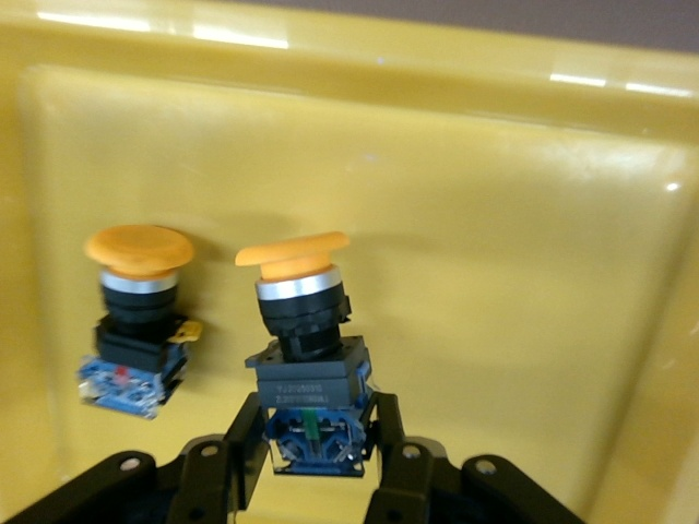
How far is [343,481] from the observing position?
0.727 ft

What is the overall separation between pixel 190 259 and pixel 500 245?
0.449ft

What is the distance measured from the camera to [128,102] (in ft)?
0.564

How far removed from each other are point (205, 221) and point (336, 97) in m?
0.077

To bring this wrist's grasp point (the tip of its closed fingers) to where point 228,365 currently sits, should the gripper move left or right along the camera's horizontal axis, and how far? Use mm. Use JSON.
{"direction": "left", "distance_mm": 49}

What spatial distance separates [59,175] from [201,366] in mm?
107

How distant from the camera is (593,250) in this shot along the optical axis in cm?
17.8

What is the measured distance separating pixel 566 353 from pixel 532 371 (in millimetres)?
17

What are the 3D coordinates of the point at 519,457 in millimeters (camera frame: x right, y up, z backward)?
(84, -97, -210)

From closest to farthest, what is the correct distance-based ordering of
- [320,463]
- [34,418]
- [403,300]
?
[320,463], [403,300], [34,418]

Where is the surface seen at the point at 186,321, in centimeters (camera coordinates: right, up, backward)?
(-7.6, -2.6, -19.2)

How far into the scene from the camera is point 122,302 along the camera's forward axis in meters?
0.165

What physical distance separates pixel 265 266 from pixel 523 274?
113mm

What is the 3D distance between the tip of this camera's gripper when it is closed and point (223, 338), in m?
0.068

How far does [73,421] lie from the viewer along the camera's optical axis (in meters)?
0.221

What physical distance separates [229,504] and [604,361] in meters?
0.174

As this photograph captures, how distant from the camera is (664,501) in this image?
189 mm

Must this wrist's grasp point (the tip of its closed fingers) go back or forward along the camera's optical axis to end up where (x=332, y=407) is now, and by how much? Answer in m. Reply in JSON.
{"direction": "back", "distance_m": 0.034}

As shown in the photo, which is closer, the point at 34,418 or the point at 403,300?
the point at 403,300

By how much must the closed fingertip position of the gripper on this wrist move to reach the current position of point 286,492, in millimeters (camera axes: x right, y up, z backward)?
(-25, -64, -62)

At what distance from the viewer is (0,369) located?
0.193 m

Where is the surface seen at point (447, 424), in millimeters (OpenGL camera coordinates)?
(47, -79, -207)

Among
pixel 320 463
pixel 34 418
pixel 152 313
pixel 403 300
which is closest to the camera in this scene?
pixel 320 463

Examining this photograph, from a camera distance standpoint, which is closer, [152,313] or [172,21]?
[172,21]

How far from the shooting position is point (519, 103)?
15.5 cm

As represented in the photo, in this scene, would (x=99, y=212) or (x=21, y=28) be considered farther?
(x=99, y=212)

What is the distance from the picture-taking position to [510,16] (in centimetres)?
15.5
